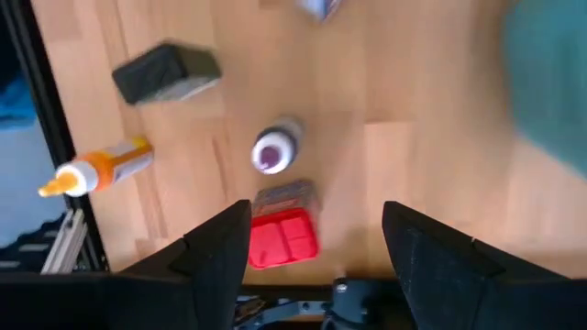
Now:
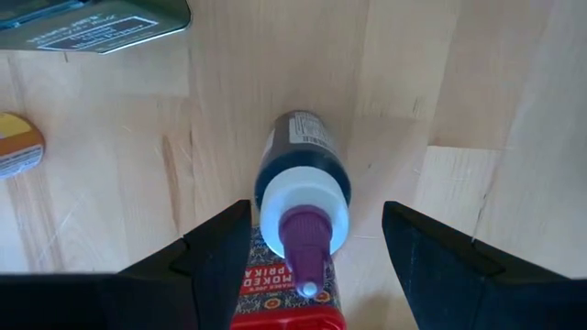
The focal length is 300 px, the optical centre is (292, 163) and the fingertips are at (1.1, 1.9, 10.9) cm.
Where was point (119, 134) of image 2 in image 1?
[190, 142]
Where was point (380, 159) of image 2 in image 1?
[337, 137]
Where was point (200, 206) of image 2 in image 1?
[237, 180]
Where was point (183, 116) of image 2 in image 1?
[223, 128]
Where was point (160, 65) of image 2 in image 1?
[208, 100]
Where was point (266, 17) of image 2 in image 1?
[259, 66]
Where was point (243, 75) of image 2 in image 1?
[252, 99]
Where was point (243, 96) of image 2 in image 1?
[253, 111]
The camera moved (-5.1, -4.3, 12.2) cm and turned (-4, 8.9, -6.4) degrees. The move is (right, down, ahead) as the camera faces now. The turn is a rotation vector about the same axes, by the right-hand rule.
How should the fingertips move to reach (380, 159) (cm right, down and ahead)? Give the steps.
Match in image 1: (337, 137)
Lens distortion: small
Without the rotation = (337, 137) rotated by (4, -8.9, 6.4) degrees = (294, 119)
Parallax in x = 294 - 380 = -86 px
Pixels from centre = 294 - 292 = 2 px
Depth = (focal length * move right - pixels from centre * move ahead) / parallax = (300 * (-5.1) - 2 * 12.2) / (-86) = (-1530 - 24.4) / (-86) = -1554.4 / (-86) = 18.1 cm
Right of the camera = (x - centre x) * depth / focal length = (380 - 292) * 18.1 / 300 = 5.3 cm
Down from the camera = (y - centre y) * depth / focal length = (159 - 163) * 18.1 / 300 = -0.2 cm
Offset = (right, down, depth) - fingertips = (5.3, -0.2, 18.1) - (1.1, 1.9, 10.9) = (4.2, -2.1, 7.2) cm
Between the fingers? no
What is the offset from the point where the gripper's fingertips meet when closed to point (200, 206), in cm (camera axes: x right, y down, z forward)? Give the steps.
Match in image 1: (237, 180)
Lens distortion: small
Without the rotation = (237, 180) rotated by (4, -8.9, 6.4) degrees = (187, 150)
Parallax in y = 150 - 206 = -56 px
Pixels from centre = 150 - 163 = -13 px
Depth = (focal length * move down - pixels from centre * move ahead) / parallax = (300 * (-4.3) - (-13) * 12.2) / (-56) = (-1290 - (-158.6)) / (-56) = -1131.4 / (-56) = 20.2 cm
Right of the camera = (x - centre x) * depth / focal length = (200 - 292) * 20.2 / 300 = -6.2 cm
Down from the camera = (y - centre y) * depth / focal length = (206 - 163) * 20.2 / 300 = 2.9 cm
Offset = (right, down, depth) - fingertips = (-6.2, 2.9, 20.2) - (1.1, 1.9, 10.9) = (-7.3, 1.0, 9.3) cm
Between the fingers? no
